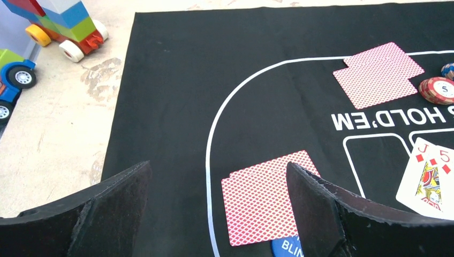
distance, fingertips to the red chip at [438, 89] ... 30.4 centimeters
